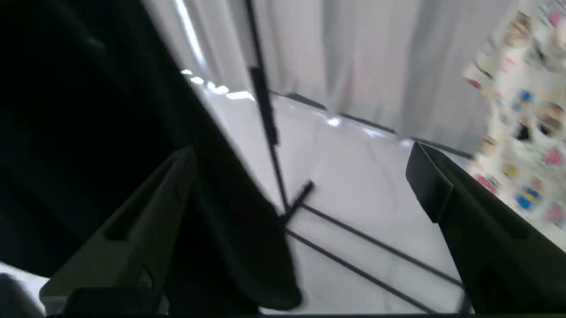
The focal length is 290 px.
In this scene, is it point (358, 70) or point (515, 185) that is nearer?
point (515, 185)

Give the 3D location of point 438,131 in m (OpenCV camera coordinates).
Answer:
(0.754, -0.140, 1.373)

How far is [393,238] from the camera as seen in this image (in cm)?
115.2

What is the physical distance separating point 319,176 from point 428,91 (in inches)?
24.57

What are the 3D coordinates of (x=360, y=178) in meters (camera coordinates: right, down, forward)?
(0.374, 0.090, 1.363)

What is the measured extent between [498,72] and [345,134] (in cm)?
104.4

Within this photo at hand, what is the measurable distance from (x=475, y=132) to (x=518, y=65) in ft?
3.037

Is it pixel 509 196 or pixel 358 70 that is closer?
pixel 509 196

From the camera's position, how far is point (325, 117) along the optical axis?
5.455ft

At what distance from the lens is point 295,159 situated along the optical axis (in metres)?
1.502

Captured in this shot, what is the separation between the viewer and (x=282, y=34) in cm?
155.4

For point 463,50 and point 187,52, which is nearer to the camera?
point 463,50

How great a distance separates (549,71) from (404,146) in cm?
110.7

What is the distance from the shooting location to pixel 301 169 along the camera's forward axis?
145.7 centimetres

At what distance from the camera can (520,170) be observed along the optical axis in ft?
1.631

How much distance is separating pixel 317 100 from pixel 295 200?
683 mm

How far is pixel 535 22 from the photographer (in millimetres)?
429

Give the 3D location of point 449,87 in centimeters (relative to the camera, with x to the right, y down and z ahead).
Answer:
(72.4, -31.2, 122.4)

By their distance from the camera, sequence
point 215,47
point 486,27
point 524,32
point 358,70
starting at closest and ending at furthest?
point 524,32 < point 486,27 < point 358,70 < point 215,47

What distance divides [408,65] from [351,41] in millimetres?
292

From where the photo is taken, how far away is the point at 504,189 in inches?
20.73

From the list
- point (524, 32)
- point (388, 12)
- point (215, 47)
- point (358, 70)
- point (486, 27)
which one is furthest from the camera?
point (215, 47)

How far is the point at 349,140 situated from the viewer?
153.2 centimetres
